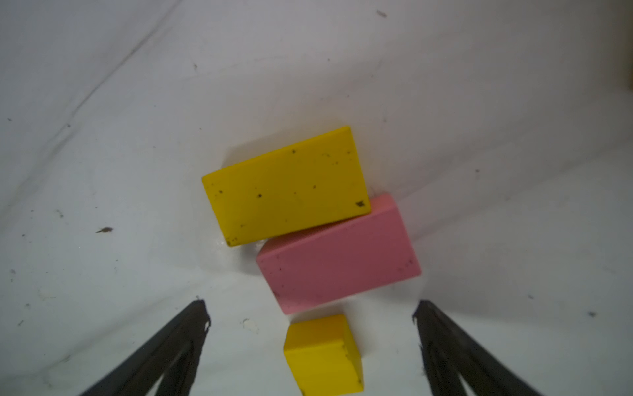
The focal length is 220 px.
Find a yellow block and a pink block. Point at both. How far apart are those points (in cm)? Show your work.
Yellow block: at (295, 188), depth ≈ 8.3 cm
Pink block: at (319, 264), depth ≈ 9.0 cm
Difference in the image plane ≈ 3.0 cm
Depth difference = 9.0 − 8.3 = 0.7 cm
Distance = √(difference in the image plane² + depth difference²) = √(3.0² + 0.7²) = 3.1 cm
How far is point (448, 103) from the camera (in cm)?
8.1
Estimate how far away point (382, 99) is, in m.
0.084
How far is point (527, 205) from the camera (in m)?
0.086
